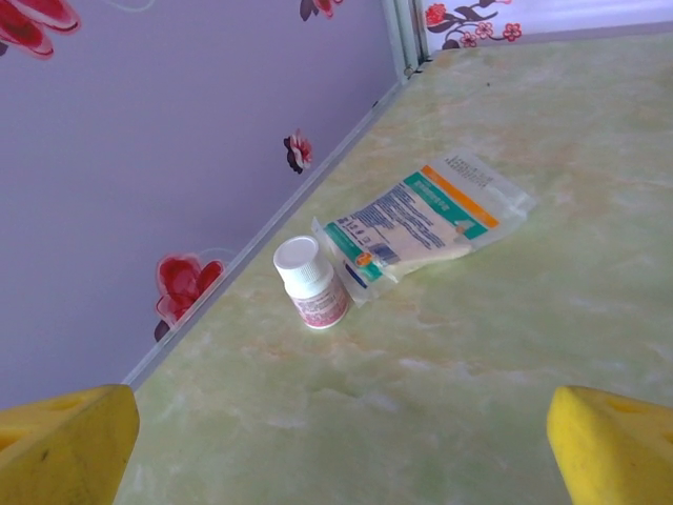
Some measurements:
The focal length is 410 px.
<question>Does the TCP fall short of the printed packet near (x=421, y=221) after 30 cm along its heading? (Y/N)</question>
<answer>N</answer>
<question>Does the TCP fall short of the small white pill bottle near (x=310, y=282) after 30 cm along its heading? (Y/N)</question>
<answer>N</answer>
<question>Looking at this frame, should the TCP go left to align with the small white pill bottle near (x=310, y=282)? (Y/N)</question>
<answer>Y</answer>
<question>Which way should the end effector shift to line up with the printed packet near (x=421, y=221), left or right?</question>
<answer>right</answer>
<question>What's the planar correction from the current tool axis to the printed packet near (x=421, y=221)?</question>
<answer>right: 5.0 cm, then down: 4.1 cm</answer>
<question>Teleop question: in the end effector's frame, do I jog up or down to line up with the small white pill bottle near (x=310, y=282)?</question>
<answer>down</answer>
